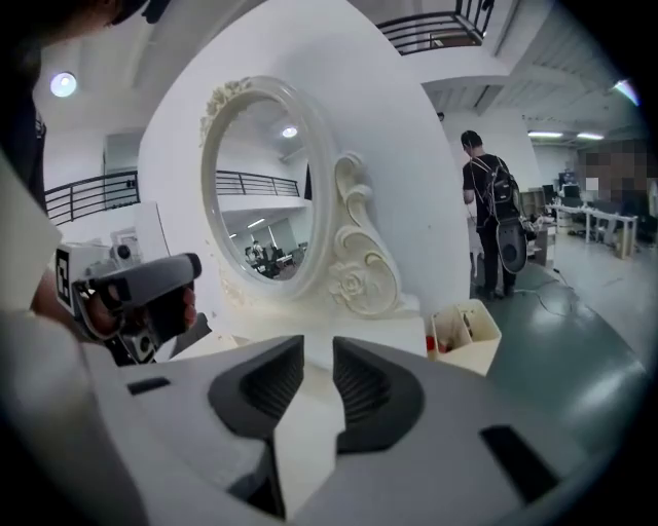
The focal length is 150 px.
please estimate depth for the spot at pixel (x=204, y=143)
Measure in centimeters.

The camera is 37.4 centimeters from the spot at pixel (x=204, y=143).

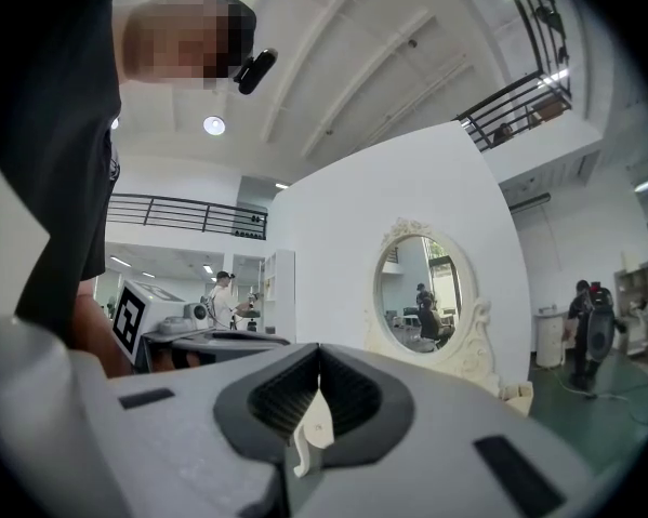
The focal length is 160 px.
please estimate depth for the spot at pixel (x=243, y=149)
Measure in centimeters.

The camera is 403.0 centimeters from the spot at pixel (x=243, y=149).

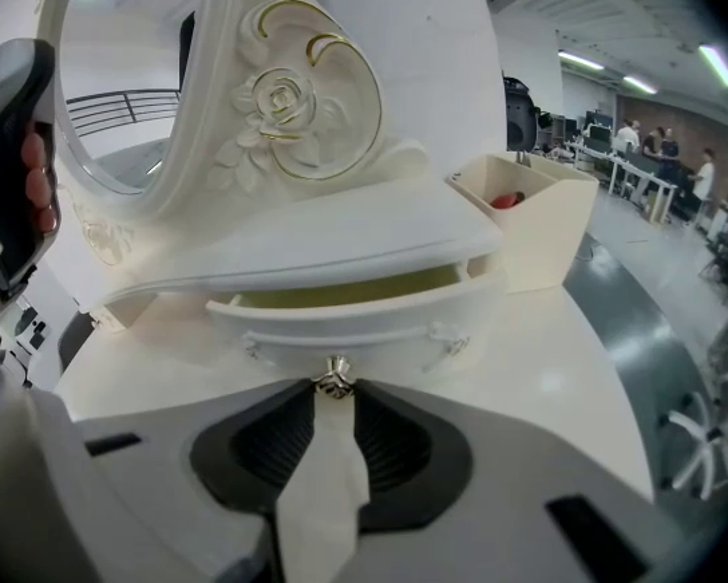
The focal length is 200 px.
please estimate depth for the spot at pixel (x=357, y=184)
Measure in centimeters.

The camera is 18.7 centimeters from the spot at pixel (x=357, y=184).

